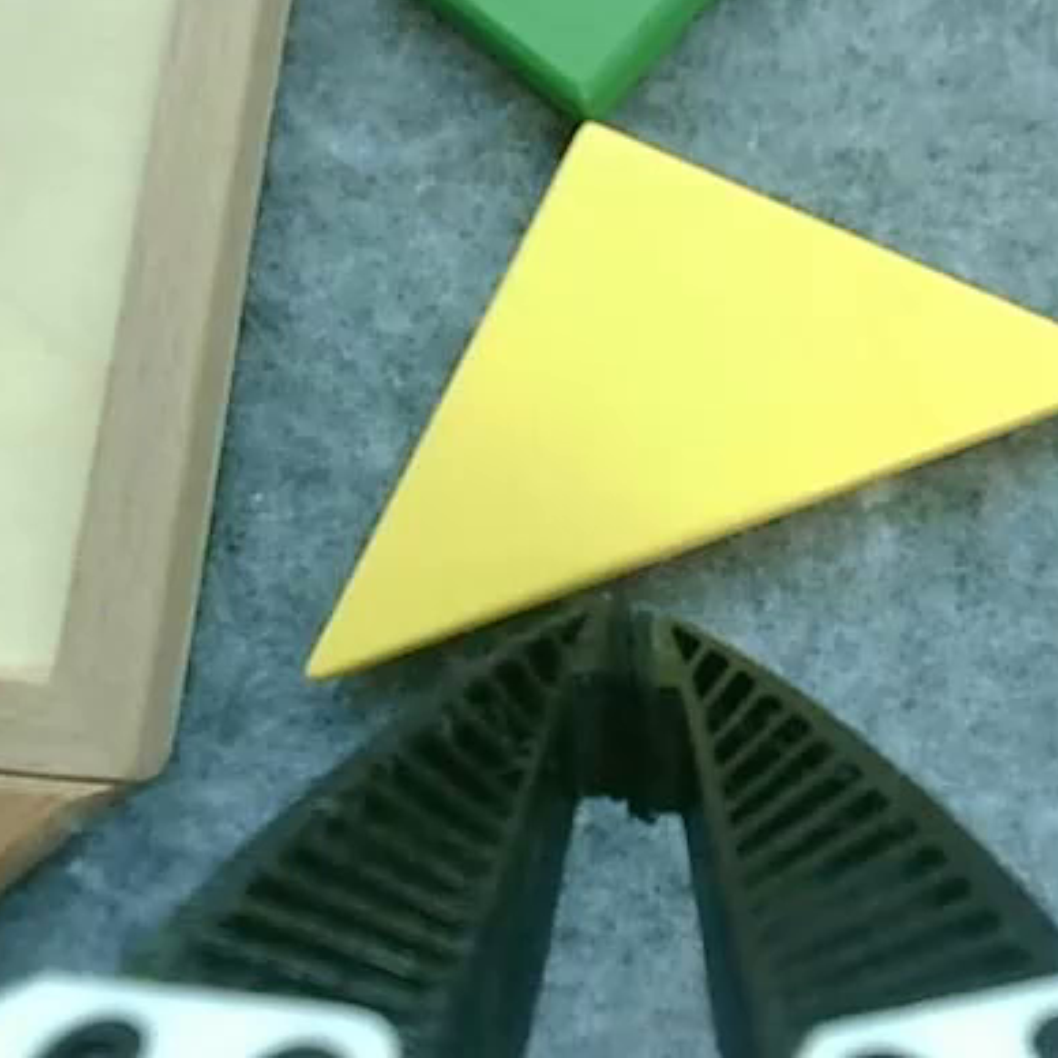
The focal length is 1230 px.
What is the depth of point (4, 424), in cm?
13.8
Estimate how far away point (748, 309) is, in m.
0.132
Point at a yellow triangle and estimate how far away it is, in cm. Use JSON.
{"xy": [696, 361], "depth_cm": 13.1}
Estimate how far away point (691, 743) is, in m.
0.105
